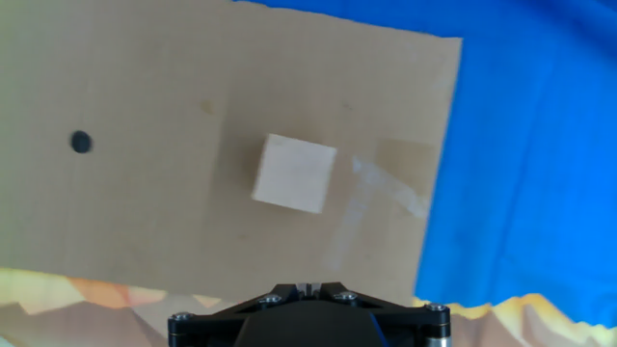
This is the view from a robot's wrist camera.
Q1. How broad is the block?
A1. 2.3 inches.

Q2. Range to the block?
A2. 14.6 inches.

